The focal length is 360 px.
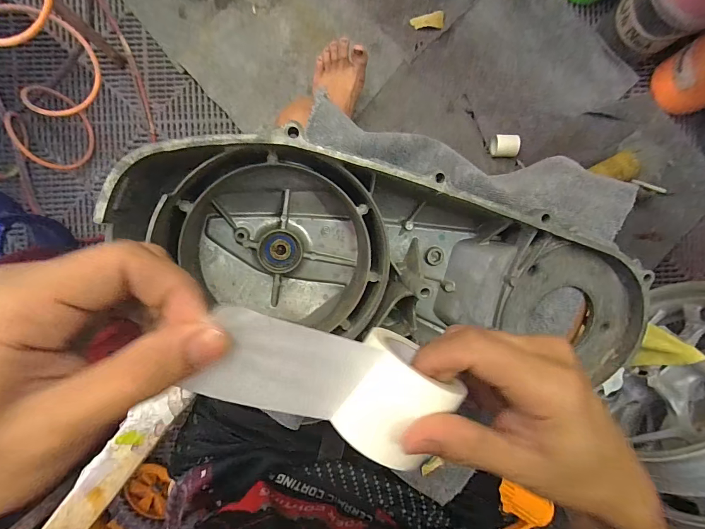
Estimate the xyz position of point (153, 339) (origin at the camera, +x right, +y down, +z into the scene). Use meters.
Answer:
(-0.074, 0.028, 0.132)

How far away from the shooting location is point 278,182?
1.010 ft

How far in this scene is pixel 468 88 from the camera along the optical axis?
82.4cm

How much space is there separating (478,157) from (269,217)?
66.2 centimetres

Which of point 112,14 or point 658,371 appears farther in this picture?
point 112,14

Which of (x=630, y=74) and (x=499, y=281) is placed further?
(x=630, y=74)

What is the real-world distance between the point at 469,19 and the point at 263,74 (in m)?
0.49

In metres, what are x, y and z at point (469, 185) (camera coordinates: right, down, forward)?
(0.121, -0.081, 0.370)

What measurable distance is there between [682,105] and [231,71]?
3.405 ft

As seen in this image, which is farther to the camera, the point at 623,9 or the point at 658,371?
the point at 623,9

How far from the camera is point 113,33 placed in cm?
78.1

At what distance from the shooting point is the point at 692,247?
0.93 metres

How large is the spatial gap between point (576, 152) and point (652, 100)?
24.0 centimetres

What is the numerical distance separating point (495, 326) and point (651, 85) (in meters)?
0.95

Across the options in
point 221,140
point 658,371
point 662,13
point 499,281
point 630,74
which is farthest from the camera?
point 630,74

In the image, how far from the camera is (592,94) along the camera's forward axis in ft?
2.81

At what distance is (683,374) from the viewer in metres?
0.60

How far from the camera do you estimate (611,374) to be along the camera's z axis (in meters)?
0.33

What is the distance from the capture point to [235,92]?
2.653ft

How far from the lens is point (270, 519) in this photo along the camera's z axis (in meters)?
0.27

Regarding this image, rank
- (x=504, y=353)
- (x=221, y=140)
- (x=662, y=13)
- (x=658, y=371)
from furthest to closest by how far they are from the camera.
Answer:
(x=662, y=13) > (x=658, y=371) > (x=221, y=140) > (x=504, y=353)

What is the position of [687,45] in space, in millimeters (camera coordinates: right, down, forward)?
(732, -480, 782)

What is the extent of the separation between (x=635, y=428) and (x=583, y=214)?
0.81 m
